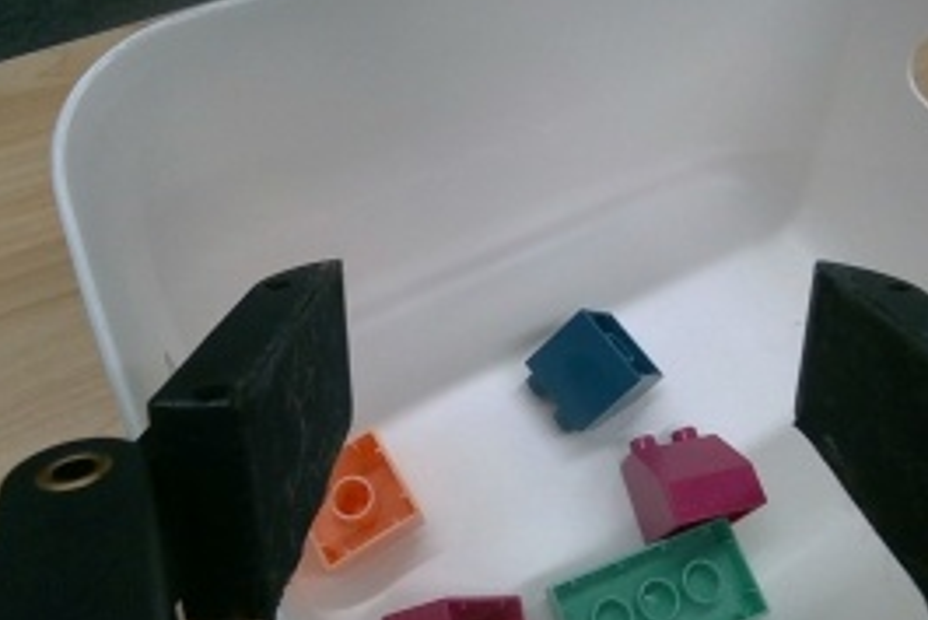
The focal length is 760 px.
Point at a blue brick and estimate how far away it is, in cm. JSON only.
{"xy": [593, 369], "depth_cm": 25.7}
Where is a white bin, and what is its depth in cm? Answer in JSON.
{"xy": [600, 99], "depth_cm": 26.3}
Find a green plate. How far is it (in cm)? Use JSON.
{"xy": [660, 604], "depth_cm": 23.5}
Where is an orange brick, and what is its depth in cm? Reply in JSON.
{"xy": [362, 499], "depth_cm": 23.1}
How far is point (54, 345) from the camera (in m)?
0.269
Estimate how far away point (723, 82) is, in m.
0.290
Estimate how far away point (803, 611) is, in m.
0.243
